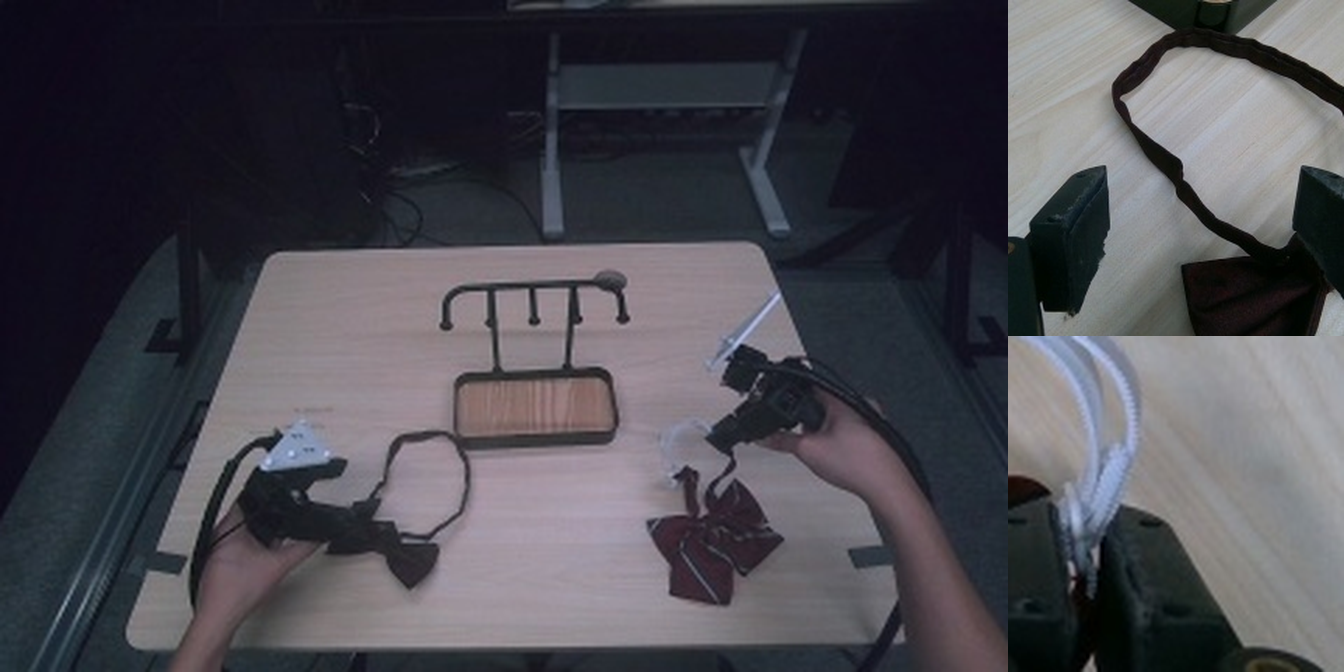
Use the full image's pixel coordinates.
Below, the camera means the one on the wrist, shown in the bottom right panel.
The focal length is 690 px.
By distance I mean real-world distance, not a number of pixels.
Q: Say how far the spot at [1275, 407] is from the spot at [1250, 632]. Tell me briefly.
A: Close to 5.9 cm.
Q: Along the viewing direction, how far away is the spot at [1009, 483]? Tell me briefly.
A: Somewhere near 17.7 cm.
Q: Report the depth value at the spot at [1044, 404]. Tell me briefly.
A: Close to 18.3 cm.
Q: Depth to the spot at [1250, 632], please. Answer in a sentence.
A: It's about 18.9 cm away.
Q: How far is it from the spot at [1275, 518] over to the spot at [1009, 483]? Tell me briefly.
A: Close to 7.0 cm.
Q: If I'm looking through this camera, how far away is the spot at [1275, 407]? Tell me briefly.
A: Roughly 19.1 cm from the viewpoint.
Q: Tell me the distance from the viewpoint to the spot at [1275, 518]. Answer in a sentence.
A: I'd say 19.1 cm.
